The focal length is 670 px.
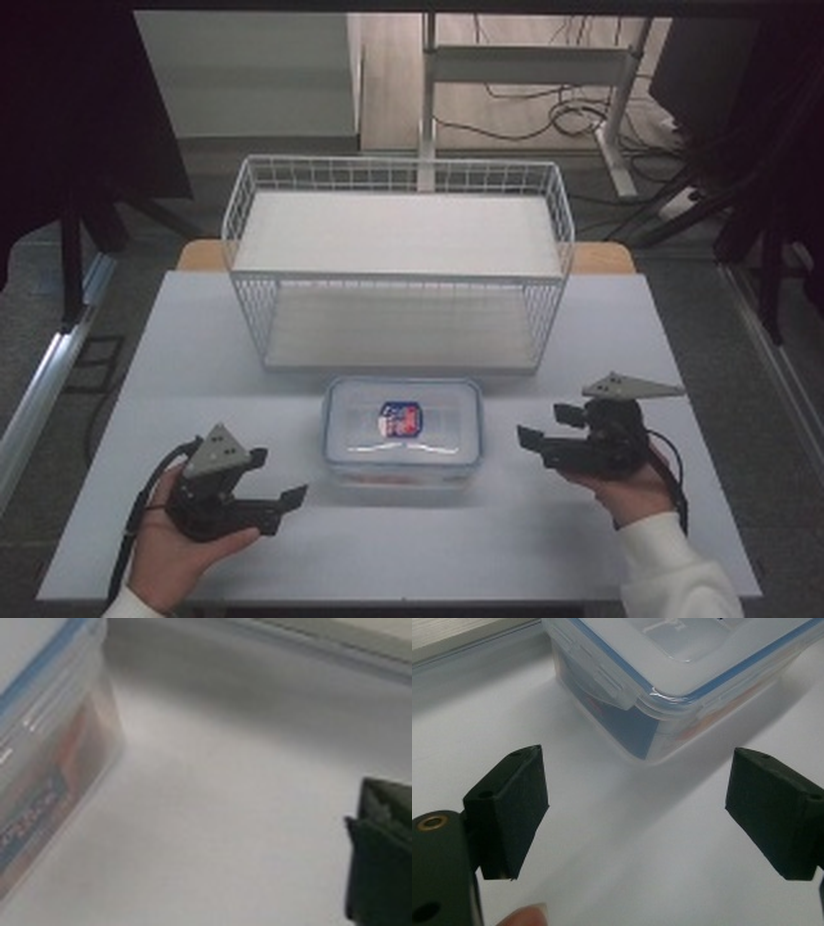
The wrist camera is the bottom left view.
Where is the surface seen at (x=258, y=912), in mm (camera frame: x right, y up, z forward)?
(14, -41, 199)

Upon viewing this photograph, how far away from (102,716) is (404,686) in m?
0.103

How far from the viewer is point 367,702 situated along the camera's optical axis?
238 millimetres

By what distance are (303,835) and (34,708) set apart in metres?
0.093

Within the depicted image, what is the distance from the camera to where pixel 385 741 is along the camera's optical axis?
228 mm

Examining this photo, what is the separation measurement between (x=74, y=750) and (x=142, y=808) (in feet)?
0.104

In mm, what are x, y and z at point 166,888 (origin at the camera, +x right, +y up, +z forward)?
(-13, -36, 206)

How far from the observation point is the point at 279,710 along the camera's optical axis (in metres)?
0.240

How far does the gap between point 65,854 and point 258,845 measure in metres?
0.062

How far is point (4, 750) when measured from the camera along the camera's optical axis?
0.540 ft

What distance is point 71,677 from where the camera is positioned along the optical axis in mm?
177

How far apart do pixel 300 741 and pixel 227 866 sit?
0.052 meters

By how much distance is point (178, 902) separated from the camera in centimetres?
20.2

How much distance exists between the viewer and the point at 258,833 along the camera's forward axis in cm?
21.4

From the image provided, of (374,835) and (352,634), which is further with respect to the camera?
(352,634)

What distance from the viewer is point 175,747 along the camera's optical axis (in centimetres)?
23.5

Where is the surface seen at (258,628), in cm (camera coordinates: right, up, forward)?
(1.8, 5.5, 26.1)

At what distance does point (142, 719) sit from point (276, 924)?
3.53 inches

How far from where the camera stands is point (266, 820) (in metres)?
0.216
